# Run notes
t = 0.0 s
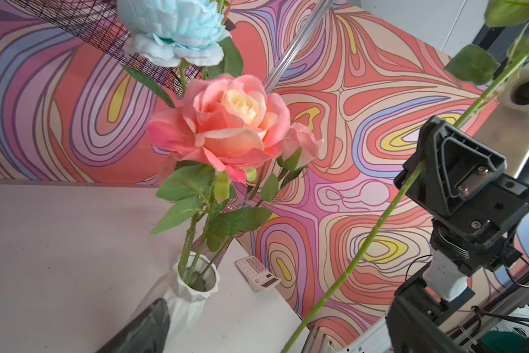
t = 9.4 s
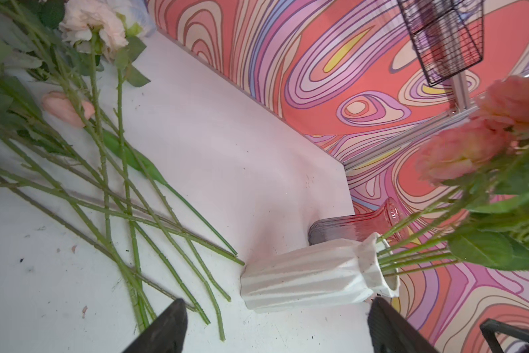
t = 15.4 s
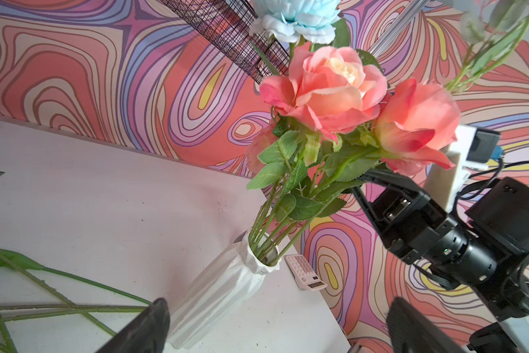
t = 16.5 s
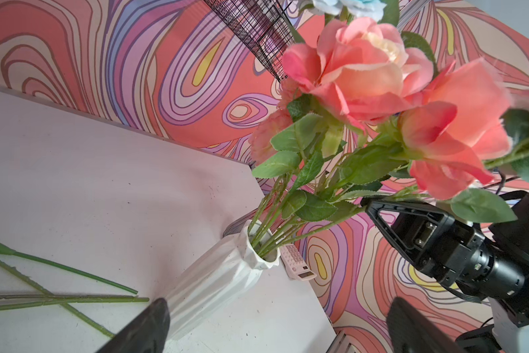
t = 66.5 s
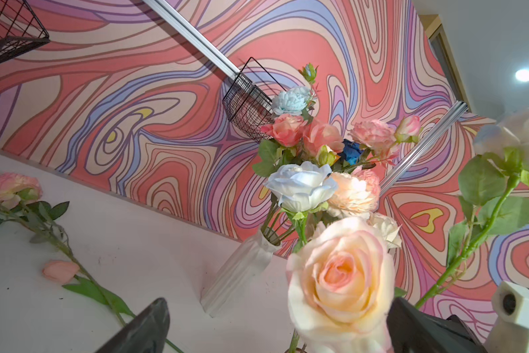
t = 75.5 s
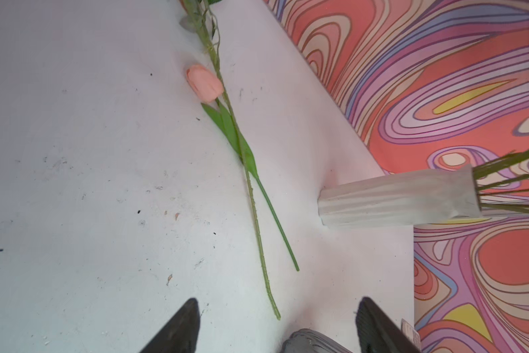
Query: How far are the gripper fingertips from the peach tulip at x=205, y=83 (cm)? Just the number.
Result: 27
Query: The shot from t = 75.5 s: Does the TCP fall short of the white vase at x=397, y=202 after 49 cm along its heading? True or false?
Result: False
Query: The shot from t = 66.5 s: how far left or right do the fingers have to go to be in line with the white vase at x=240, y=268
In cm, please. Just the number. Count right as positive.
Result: -8
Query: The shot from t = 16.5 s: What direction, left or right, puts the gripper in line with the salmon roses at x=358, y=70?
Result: right
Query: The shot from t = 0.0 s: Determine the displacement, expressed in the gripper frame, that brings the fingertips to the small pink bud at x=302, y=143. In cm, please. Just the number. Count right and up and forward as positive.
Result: 3, 0, 22
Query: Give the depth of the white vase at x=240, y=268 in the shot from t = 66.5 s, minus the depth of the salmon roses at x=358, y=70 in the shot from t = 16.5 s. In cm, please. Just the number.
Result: 38
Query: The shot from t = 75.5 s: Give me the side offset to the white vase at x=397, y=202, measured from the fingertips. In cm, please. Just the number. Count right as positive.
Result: 19
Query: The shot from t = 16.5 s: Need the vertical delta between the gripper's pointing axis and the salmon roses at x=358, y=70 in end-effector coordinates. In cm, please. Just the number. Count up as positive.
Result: 8
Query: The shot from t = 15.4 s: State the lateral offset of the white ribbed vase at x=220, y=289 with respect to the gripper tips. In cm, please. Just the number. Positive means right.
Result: -8
